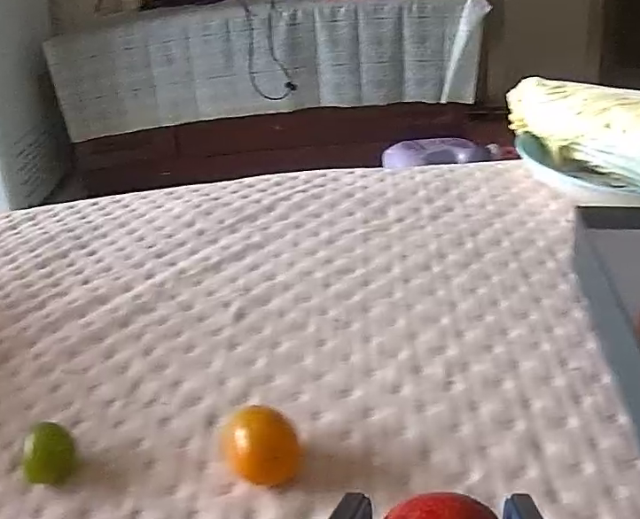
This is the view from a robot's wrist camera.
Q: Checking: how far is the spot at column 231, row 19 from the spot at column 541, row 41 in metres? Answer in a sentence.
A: A straight line from the spot at column 231, row 19 to the spot at column 541, row 41 would be 1.04 m long.
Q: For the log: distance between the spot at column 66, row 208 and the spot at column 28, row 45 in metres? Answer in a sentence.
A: Measured in 3D, the distance from the spot at column 66, row 208 to the spot at column 28, row 45 is 1.54 m.
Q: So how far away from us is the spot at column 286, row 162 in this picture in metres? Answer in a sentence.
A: The camera sees the spot at column 286, row 162 at a depth of 1.90 m.
